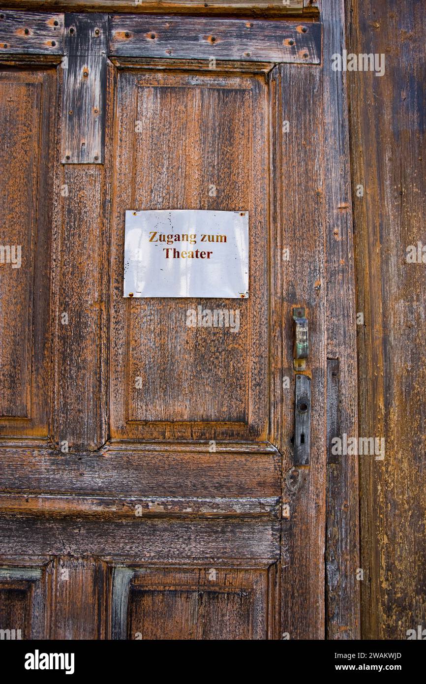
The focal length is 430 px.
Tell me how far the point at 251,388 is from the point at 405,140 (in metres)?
0.96

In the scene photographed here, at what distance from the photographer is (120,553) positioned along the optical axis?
4.32ft

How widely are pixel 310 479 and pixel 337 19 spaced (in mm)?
1467

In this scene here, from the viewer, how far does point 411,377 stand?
1.39m

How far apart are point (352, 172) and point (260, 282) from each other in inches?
19.1

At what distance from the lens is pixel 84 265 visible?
1.34 meters

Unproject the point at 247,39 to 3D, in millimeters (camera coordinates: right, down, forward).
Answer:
(108, -958, 1355)

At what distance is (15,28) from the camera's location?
1346mm

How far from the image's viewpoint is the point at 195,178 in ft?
4.48

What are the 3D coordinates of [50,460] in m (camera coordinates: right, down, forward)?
(-0.50, 0.37, 1.32)

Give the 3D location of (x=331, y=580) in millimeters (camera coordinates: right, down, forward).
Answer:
(366, 739, 1324)

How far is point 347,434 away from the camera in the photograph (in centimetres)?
136

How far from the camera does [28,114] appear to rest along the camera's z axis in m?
1.37

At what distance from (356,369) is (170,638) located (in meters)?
1.01

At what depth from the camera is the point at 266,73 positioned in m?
1.37

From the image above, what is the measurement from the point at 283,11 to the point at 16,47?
2.78 ft

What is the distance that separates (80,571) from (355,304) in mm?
1200

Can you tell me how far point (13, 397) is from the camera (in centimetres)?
135
